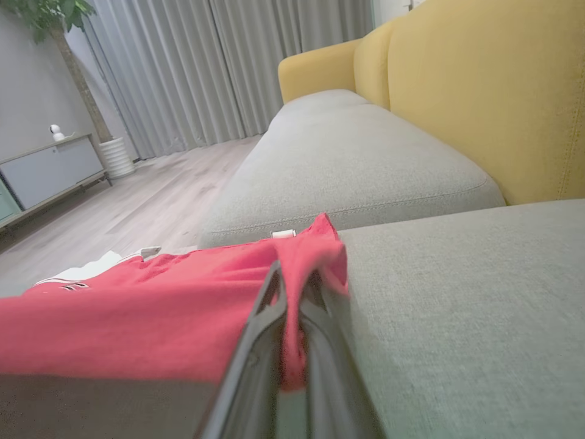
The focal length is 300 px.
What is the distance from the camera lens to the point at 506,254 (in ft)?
0.828

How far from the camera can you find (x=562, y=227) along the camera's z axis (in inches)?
10.96

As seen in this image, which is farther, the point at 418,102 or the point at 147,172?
the point at 147,172

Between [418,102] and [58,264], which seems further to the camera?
[58,264]

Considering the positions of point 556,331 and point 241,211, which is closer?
point 556,331

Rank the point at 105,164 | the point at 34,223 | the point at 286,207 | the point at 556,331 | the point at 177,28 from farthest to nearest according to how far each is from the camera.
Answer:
the point at 177,28 → the point at 105,164 → the point at 34,223 → the point at 286,207 → the point at 556,331

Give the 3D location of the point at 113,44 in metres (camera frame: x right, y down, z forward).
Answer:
(-1.964, -1.924, 3.366)

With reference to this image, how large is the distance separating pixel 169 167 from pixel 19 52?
147.9cm

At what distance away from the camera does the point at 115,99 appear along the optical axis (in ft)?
11.867

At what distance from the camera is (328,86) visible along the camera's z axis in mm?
2531

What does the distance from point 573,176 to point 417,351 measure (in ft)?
1.367

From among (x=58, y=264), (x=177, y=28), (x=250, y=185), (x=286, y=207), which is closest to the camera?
(x=286, y=207)

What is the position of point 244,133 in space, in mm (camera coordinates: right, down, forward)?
(-582, -1020, 3684)

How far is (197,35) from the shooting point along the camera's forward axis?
3.287 metres

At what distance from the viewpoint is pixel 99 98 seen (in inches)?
132.97

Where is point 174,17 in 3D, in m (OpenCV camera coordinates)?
(-1.231, -2.100, 3.237)

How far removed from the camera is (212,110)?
359.2 cm

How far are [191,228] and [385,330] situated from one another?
137.4 cm

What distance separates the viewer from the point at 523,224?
0.296 meters

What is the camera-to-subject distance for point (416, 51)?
93.7 cm

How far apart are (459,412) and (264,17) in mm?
3744

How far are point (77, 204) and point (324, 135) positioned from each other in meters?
2.494

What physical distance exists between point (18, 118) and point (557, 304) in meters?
3.357
